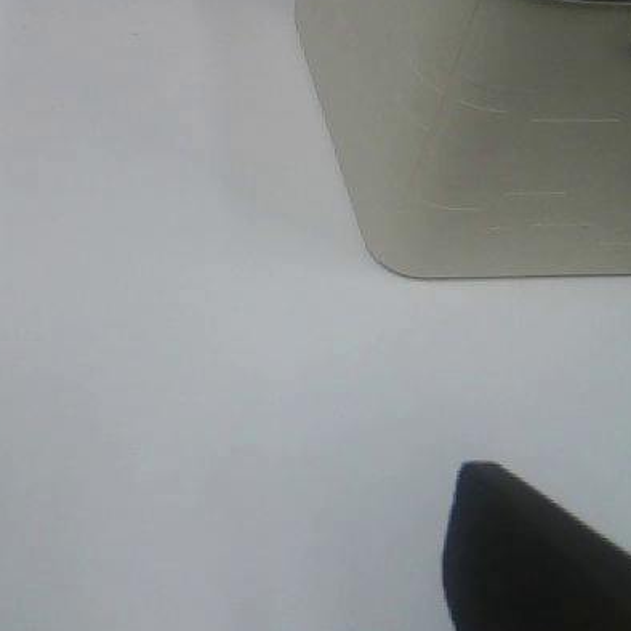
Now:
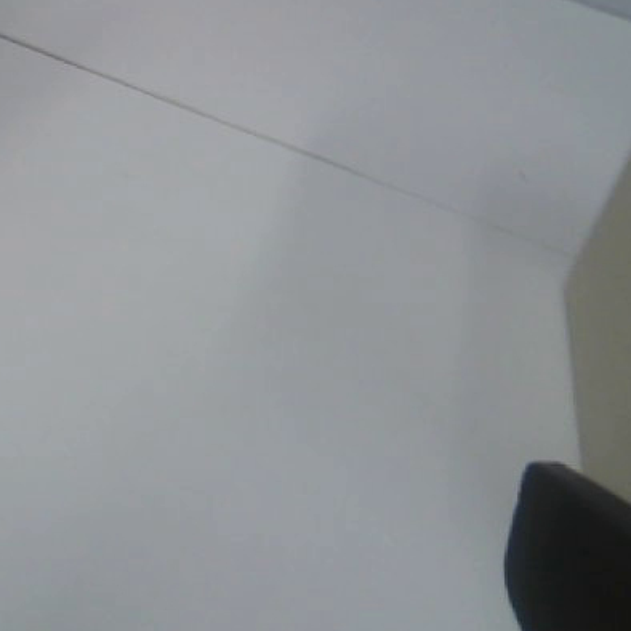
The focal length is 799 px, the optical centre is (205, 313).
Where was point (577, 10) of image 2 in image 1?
out of view
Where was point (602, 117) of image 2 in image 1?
out of view
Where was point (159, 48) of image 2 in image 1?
out of view
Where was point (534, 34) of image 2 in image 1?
out of view
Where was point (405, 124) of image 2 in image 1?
out of view
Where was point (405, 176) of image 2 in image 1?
out of view
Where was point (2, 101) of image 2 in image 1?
out of view
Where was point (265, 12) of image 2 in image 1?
out of view
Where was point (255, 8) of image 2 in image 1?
out of view
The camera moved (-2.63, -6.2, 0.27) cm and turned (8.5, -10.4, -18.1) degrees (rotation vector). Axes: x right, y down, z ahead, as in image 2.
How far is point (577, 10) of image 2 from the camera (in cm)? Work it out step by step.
Match in image 1: out of view, so can't triangulate
Estimated depth ≈ 69.3 cm
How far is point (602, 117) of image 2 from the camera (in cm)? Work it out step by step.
Match in image 1: out of view, so can't triangulate
Estimated depth ≈ 56.9 cm
